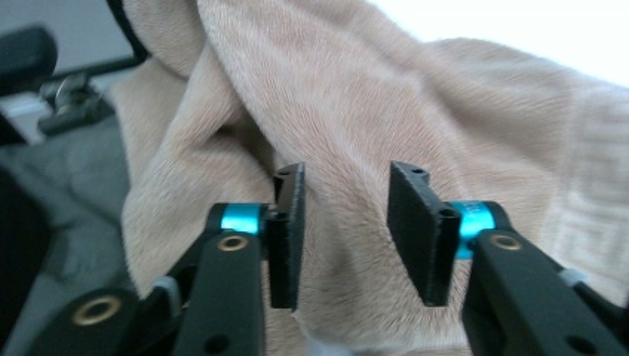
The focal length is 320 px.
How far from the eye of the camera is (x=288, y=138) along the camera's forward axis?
0.14m

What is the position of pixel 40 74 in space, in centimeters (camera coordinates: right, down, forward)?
(-30.3, -11.4, 35.5)

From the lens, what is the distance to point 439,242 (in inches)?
2.89

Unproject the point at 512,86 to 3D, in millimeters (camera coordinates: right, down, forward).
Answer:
(134, -61, 216)

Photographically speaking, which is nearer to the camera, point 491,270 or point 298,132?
point 491,270

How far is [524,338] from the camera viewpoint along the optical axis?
0.164ft

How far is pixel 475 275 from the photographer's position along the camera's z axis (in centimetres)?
7.1

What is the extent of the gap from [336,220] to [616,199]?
0.18 meters

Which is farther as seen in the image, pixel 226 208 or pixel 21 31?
pixel 21 31

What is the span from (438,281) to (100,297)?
0.229 feet

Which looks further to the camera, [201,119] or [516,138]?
[516,138]

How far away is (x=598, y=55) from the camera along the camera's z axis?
268mm

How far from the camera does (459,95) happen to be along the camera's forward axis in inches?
8.47

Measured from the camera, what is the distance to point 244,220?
7.7cm

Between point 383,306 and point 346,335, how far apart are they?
1.7cm

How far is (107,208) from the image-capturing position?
1.062 ft

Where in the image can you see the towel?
[371,95]
